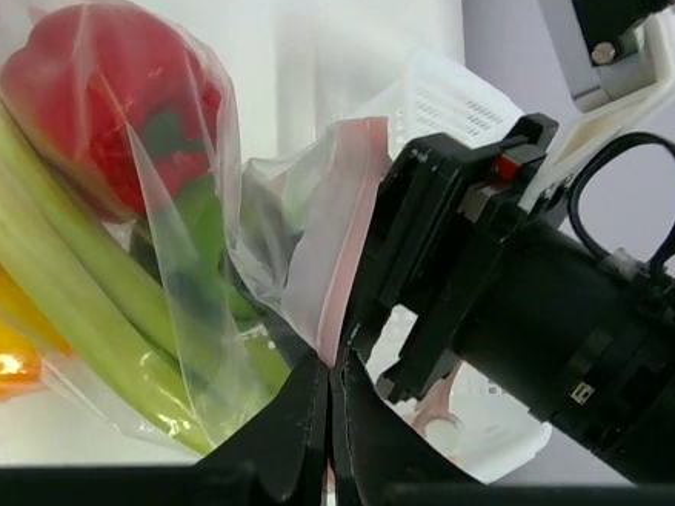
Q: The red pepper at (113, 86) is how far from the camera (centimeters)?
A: 24.8cm
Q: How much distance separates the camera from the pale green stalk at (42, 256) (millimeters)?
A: 234mm
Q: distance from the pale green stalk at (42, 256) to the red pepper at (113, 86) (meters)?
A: 0.075m
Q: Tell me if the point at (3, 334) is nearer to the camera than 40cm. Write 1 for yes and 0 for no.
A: 1
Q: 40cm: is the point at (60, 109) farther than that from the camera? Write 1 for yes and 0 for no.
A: 0
